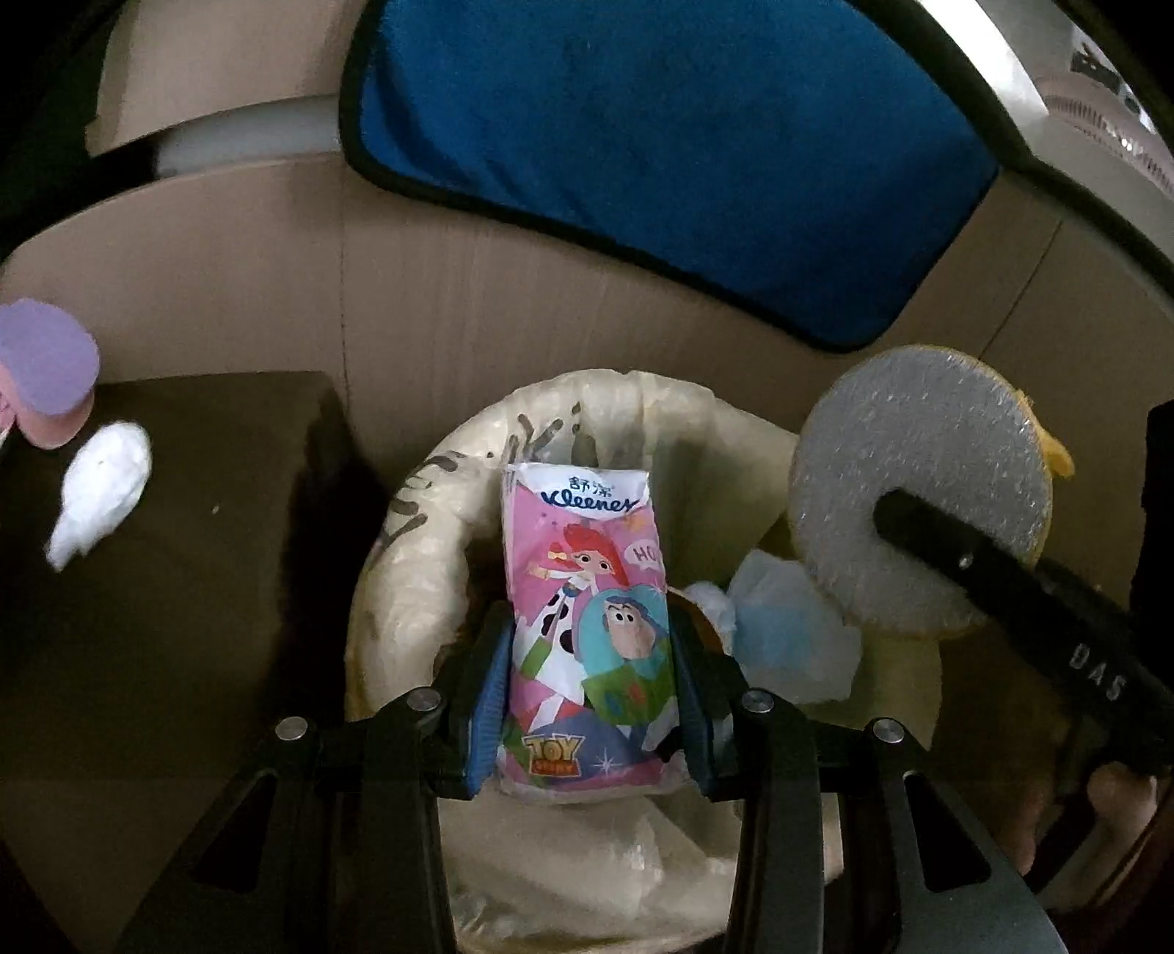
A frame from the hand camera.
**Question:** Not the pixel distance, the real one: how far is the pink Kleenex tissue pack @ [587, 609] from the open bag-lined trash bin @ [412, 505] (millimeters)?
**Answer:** Around 68 mm

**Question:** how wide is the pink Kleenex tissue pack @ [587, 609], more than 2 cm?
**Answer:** Yep

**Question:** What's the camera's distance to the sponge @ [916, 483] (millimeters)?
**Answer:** Around 120 mm

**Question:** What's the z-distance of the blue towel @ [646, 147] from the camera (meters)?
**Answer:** Around 0.15 m

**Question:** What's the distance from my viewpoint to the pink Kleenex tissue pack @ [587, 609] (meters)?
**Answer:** Around 0.11 m

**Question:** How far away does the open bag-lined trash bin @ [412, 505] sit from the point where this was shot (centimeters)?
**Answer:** Around 14 cm

